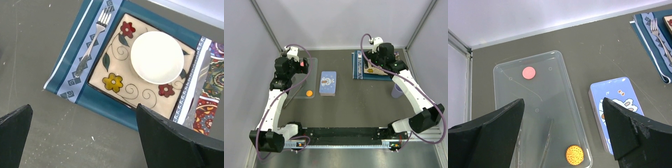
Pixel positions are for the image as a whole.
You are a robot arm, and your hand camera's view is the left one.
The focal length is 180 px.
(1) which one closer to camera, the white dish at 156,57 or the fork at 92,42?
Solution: Closer: the white dish
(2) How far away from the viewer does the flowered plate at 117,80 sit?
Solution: I'd say 16.5 in.
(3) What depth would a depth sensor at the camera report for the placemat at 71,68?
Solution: I'd say 16.8 in.
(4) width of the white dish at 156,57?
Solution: Approximately 4.6 in.
